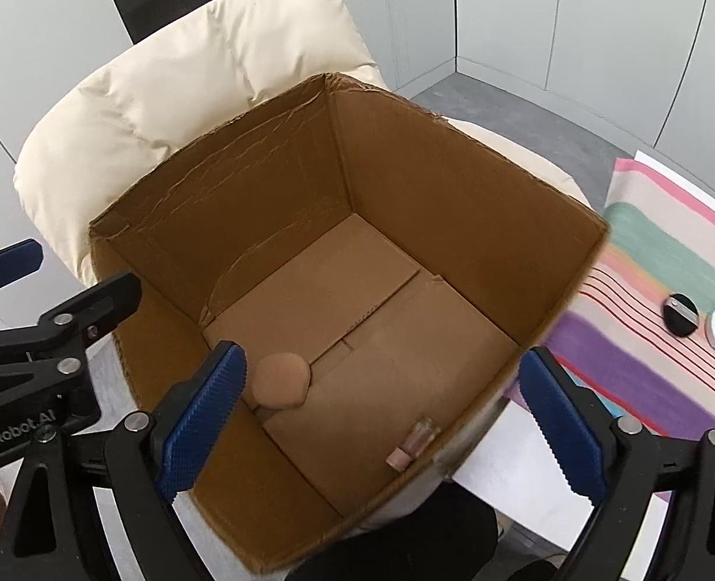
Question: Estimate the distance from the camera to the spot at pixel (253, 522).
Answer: 17.2 cm.

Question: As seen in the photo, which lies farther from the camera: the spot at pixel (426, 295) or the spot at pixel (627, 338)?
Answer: The spot at pixel (426, 295).

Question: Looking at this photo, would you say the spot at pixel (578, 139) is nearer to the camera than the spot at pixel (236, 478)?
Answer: No.

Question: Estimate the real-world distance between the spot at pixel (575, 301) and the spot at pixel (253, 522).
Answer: 35.2 cm.

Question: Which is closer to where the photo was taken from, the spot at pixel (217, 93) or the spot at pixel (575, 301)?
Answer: The spot at pixel (575, 301).

